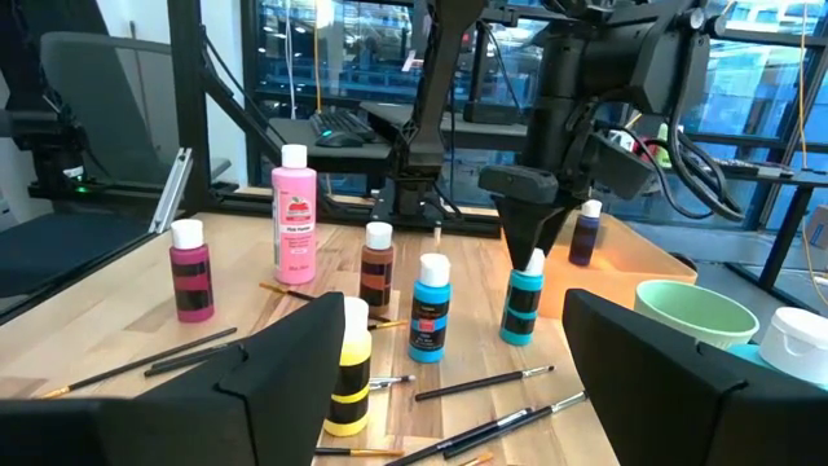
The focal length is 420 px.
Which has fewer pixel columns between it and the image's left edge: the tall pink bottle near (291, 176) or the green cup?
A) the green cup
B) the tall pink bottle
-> B
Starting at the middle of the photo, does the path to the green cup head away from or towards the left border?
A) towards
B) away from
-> B
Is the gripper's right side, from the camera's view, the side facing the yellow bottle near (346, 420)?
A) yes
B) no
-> B
